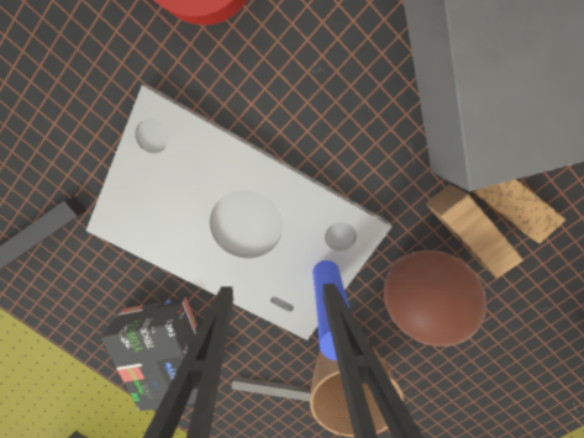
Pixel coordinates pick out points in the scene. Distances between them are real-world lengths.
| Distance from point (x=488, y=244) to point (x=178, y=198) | 193 millimeters |
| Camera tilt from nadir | 21° |
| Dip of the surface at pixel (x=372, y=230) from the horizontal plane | 0° |
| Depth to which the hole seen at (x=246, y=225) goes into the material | 6 millimeters |
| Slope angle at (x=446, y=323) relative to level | 9° |
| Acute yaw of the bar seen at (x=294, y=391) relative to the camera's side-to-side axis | 10° |
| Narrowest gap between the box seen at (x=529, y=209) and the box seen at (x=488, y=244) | 6 millimeters |
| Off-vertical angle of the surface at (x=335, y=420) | 8° |
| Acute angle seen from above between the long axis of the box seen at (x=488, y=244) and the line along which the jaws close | 47° |
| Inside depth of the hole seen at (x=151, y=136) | 3 millimeters |
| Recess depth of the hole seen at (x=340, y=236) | 6 millimeters |
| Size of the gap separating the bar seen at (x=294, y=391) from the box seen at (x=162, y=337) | 18 millimeters |
